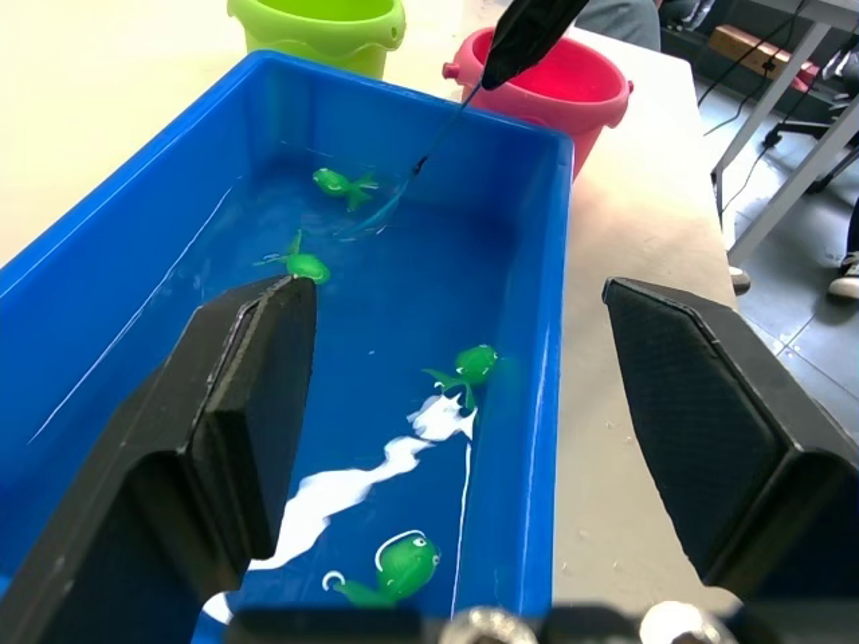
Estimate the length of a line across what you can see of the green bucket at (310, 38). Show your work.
Physical span: about 9.2 cm
Edges: (246, 38), (401, 38)
Span in pixels = 401 - 246 = 155 px
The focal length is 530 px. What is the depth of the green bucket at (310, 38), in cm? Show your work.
Distance = focal length * physical span / span in pixels = 530 * 9.2 / 155 = 31.5 cm
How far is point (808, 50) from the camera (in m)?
1.459
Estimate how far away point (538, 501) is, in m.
0.133
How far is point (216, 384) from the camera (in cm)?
6.0
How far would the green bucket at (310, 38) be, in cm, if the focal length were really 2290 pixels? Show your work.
Distance = focal length * physical span / span in pixels = 2290 * 9.2 / 155 = 135.9 cm
